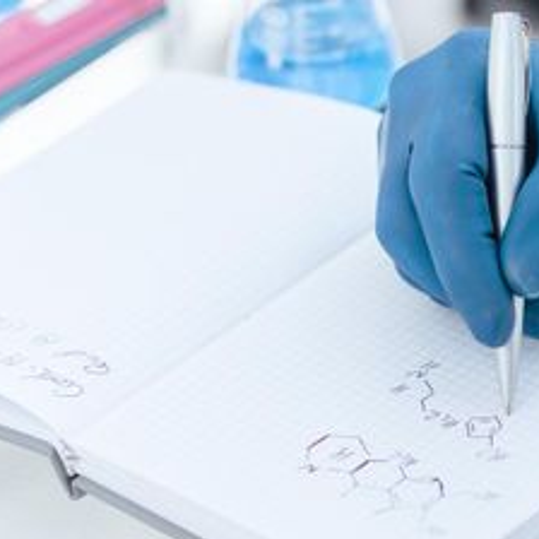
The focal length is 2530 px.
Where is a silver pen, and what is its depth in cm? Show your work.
Location: (508, 162)
Edges: (508, 13), (508, 412)
Size in pixels = 412 - 13 = 399 px
Physical size ≈ 13.3 cm
Depth = focal length × physical size / size in pixels = 2530 × 13.3 / 399 = 84.3 cm
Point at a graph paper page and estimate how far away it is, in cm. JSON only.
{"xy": [417, 412], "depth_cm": 82.7}
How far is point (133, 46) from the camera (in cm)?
109.4
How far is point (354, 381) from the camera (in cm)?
84.3
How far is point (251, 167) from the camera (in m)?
0.966
